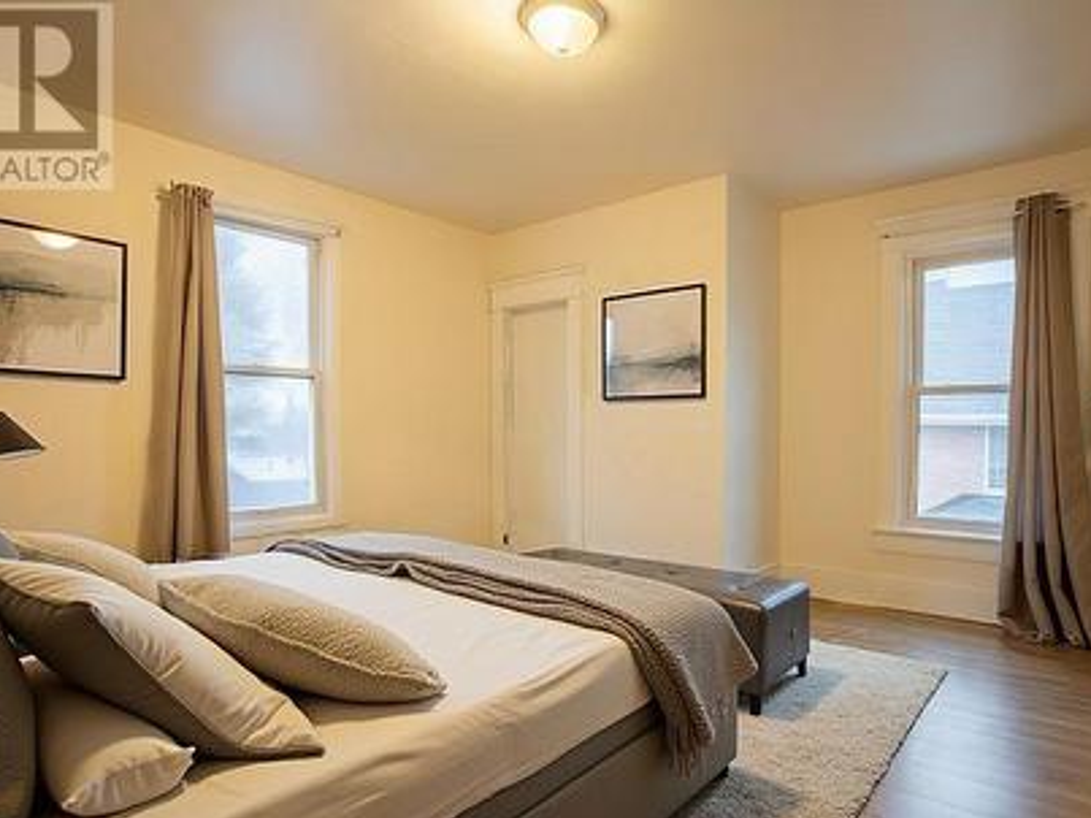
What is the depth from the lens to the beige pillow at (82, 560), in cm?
153.0
